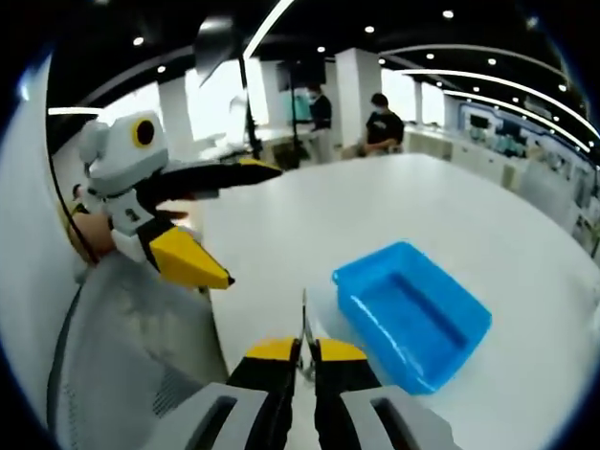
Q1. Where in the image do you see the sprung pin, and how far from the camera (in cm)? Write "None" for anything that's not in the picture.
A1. None

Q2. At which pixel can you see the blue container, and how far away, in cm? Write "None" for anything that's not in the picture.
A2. (411, 315), 20.7 cm

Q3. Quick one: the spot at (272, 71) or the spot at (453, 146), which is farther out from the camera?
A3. the spot at (272, 71)

